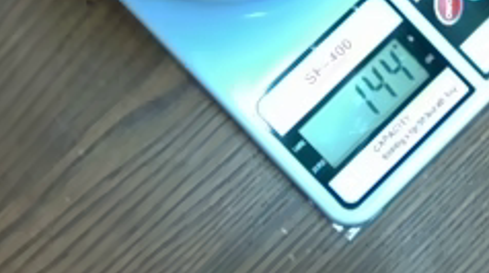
(1) Would cropping away the right half of this picture keep the display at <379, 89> in view? Format: JSON
Solution: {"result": "no"}
(2) Would the scale at <354, 35> get closer to the centre if the camera's view shifted left? Format: JSON
Solution: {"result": "no"}
